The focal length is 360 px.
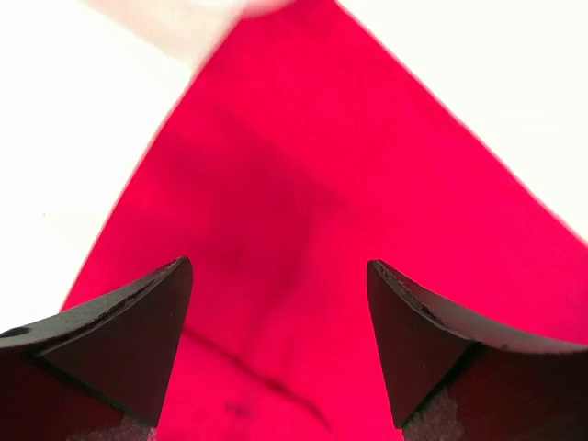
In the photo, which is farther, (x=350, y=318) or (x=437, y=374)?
(x=350, y=318)

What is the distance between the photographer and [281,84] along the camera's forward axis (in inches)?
8.13

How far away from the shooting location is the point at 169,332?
0.399 ft

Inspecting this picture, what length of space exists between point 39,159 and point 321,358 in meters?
0.21

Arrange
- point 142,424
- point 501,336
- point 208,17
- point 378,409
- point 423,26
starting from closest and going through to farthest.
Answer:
point 501,336 < point 142,424 < point 208,17 < point 423,26 < point 378,409

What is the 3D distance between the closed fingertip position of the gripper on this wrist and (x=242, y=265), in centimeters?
8.2

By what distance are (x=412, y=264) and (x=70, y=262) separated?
21.8cm

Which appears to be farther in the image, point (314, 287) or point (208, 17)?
point (314, 287)

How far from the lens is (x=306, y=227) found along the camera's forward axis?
23.1 cm

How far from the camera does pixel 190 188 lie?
208 mm

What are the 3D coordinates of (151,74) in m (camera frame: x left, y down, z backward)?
(0.075, -0.079, -0.190)

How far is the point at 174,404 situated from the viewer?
237 mm

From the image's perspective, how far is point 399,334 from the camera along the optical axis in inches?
4.14

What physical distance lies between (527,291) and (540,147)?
11.4 cm

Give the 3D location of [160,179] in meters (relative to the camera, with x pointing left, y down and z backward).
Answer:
(0.074, -0.025, -0.203)

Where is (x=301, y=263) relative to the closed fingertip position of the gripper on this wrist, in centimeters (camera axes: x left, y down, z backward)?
(-1.1, 0.8, -8.7)

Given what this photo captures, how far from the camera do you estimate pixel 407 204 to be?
0.801ft

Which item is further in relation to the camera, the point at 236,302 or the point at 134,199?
the point at 236,302

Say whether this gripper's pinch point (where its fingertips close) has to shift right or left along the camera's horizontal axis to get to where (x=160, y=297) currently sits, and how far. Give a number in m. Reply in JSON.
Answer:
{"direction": "left", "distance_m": 0.037}

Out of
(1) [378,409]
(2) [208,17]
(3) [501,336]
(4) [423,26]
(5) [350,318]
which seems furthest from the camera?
(1) [378,409]

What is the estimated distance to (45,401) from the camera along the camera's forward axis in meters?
0.06

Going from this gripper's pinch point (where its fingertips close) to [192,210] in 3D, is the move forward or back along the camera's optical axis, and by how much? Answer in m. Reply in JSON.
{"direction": "forward", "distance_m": 0.062}

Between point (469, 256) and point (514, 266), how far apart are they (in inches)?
1.76

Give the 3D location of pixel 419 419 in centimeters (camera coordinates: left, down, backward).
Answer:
(-3.2, 4.8, -8.9)

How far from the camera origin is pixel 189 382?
9.27 inches

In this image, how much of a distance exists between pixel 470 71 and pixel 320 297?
17.8cm

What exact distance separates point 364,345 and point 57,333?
22.3cm
